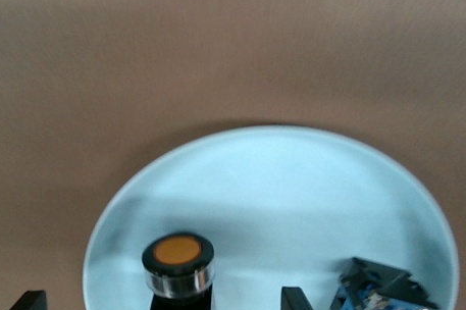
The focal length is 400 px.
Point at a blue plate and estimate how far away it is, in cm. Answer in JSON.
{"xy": [289, 201], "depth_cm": 19.4}
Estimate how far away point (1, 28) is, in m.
0.177
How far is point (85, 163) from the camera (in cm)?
19.7
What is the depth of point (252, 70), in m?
0.177
